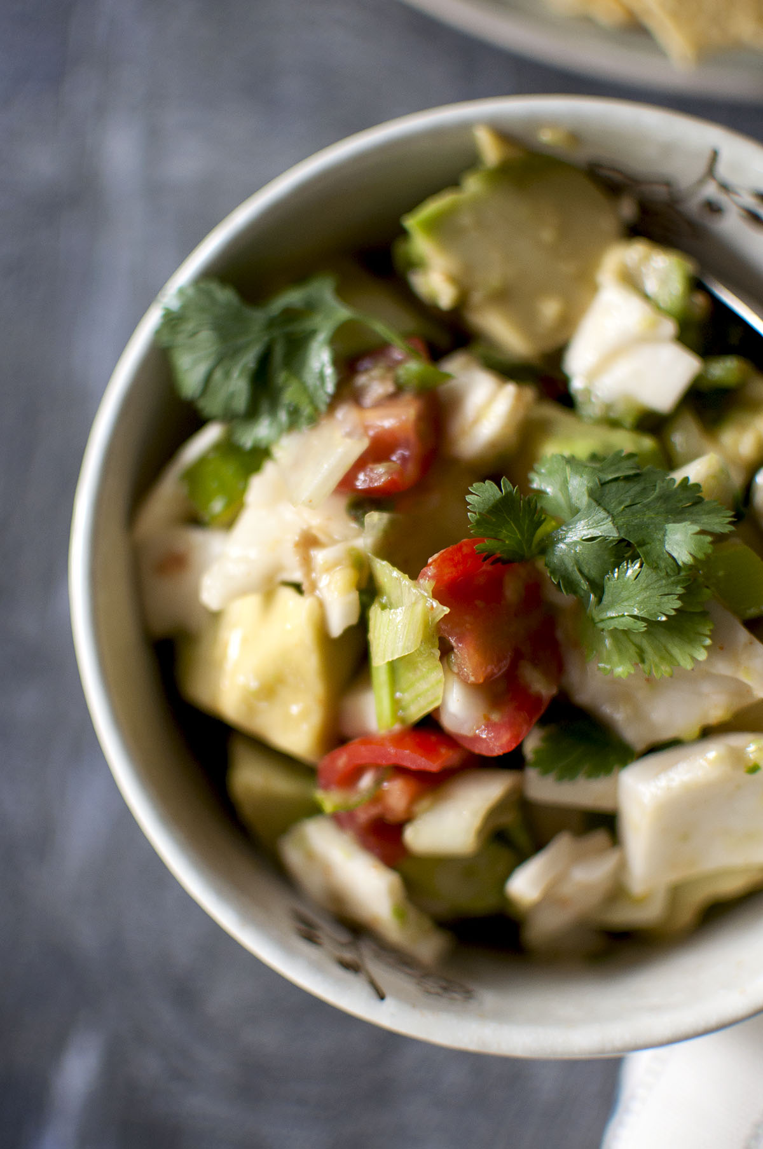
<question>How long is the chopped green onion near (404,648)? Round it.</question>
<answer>Approx. 0.02 meters.</answer>
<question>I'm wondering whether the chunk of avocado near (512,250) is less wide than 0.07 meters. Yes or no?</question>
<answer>Yes.</answer>
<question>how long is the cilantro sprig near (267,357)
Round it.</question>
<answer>Approx. 0.04 meters.</answer>
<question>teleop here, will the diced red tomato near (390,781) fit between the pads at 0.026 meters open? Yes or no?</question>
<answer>Yes.</answer>
